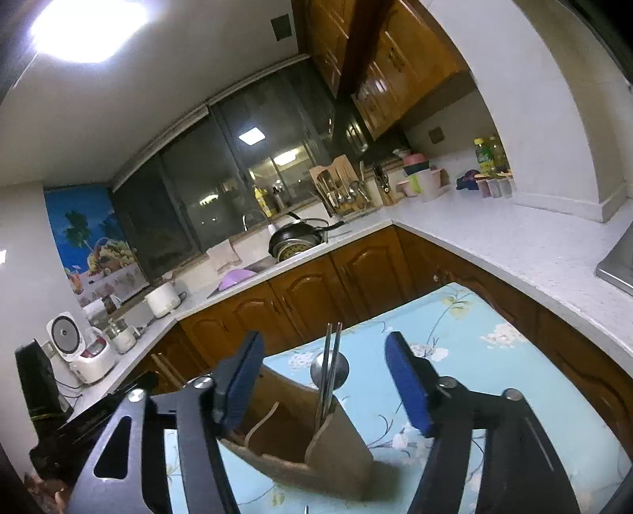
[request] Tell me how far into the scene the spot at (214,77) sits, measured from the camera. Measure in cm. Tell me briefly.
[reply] The distance from the camera to the spot at (214,77) is 128.9 cm.
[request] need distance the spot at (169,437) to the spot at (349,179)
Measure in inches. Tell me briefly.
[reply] As the crow flies, the spot at (169,437) to the spot at (349,179) is 62.6 in.
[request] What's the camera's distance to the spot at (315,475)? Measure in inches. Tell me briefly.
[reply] The distance from the camera to the spot at (315,475) is 5.9 in.
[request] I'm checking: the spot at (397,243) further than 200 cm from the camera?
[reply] no
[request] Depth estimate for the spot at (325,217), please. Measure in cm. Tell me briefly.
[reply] The depth of the spot at (325,217) is 162.6 cm.
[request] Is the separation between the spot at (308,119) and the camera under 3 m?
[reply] yes
